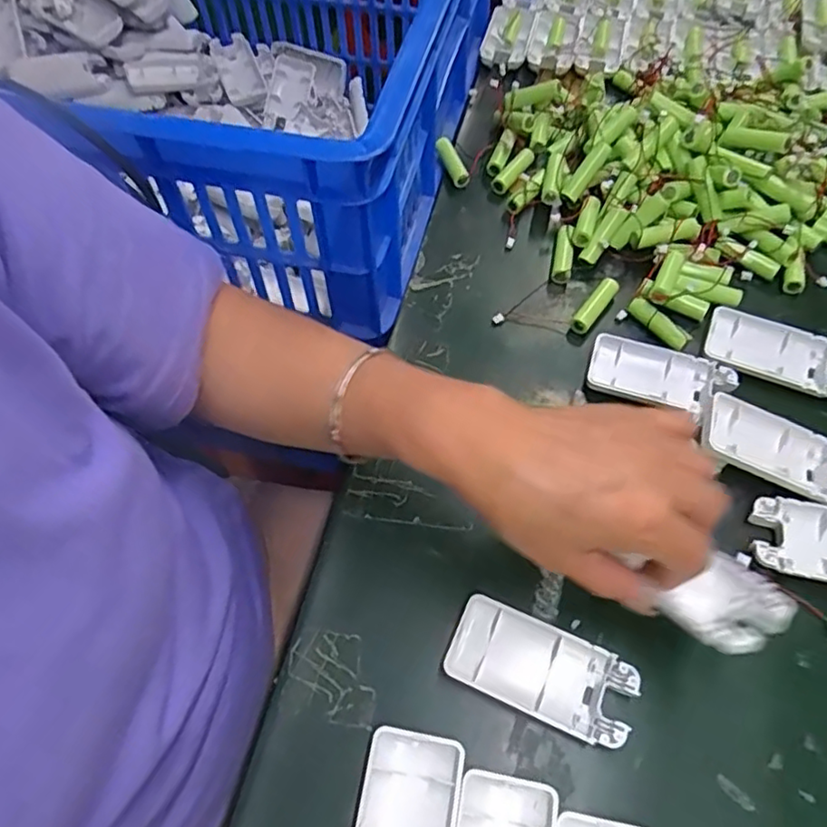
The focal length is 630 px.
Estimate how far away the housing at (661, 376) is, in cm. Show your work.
Opposite edges: (591, 350), (735, 389)
Actual span ≈ 10.0 cm
Span in the image = √((735 - 591)² + (389 - 350)²) = 149 px
Depth = focal length × actual span / span in the image = 630 × 10.0 / 149 = 42.3 cm
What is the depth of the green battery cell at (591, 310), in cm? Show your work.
Opposite edges: (614, 279), (574, 333)
Actual span ≈ 4.9 cm
Span in the image = √((614 - 574)² + (333 - 279)²) = 67 px
Depth = focal length × actual span / span in the image = 630 × 4.9 / 67 = 46.1 cm
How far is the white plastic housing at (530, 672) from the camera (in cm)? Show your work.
Opposite edges: (448, 646), (631, 730)
Actual span ≈ 10.5 cm
Span in the image = √((631 - 448)² + (730 - 646)²) = 201 px
Depth = focal length × actual span / span in the image = 630 × 10.5 / 201 = 32.9 cm
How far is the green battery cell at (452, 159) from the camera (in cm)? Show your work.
Opposite edges: (437, 138), (465, 187)
Actual span ≈ 4.7 cm
Span in the image = √((465 - 437)² + (187 - 138)²) = 56 px
Depth = focal length × actual span / span in the image = 630 × 4.7 / 56 = 52.9 cm
